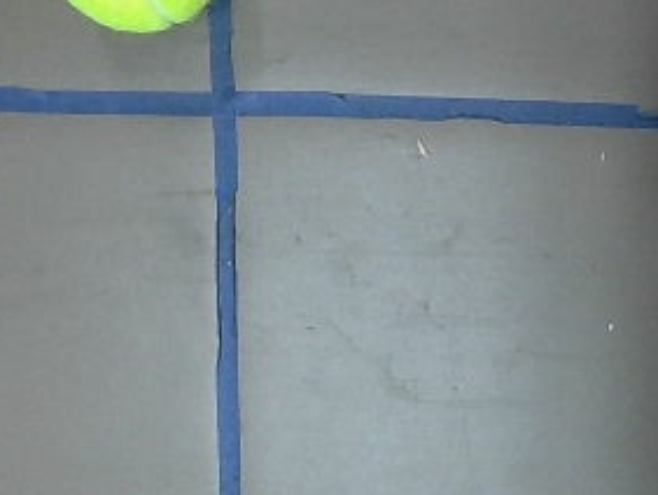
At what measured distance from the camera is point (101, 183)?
496 millimetres

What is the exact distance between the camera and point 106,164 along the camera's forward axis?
0.494m

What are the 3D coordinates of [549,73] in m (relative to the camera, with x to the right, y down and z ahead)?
(0.091, -0.072, 0.449)

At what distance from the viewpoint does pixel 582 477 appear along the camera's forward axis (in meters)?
0.473

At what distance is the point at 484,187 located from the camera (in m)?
0.462

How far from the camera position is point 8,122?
500 mm

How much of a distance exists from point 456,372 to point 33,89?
216mm

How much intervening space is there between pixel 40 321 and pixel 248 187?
4.48 inches

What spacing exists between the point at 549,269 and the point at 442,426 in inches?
3.38

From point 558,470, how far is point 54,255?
0.793 ft

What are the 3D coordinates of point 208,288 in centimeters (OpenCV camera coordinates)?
(-5.2, 1.8, 49.4)

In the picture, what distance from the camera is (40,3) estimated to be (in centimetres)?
48.8

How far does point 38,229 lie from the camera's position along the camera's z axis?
50.6cm

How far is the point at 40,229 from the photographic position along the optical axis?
1.658 feet

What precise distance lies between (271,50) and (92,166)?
9.4cm

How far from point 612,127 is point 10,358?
0.287 metres

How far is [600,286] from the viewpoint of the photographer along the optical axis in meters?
0.458

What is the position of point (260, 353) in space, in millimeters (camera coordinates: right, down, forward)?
(-30, 47, 495)
